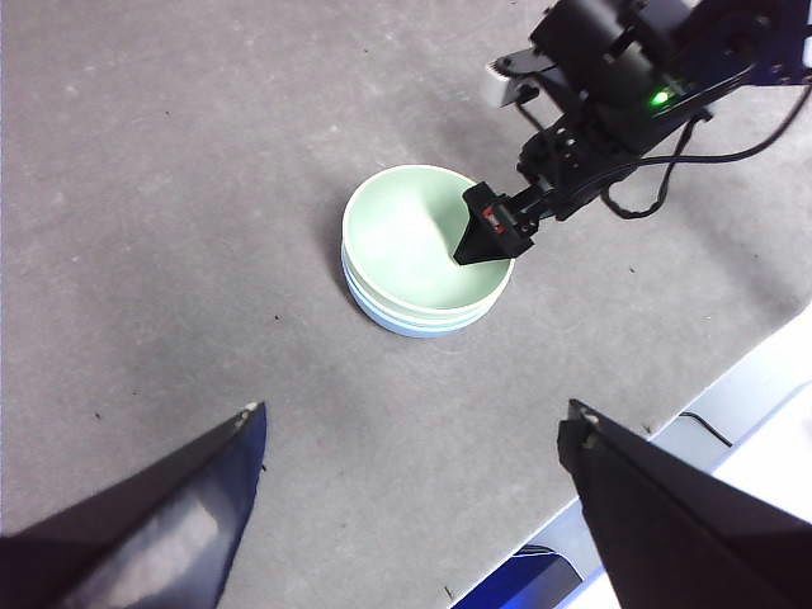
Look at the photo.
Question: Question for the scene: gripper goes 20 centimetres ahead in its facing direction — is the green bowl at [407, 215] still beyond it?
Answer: Yep.

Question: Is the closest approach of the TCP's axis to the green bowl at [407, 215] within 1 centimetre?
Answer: Nope.

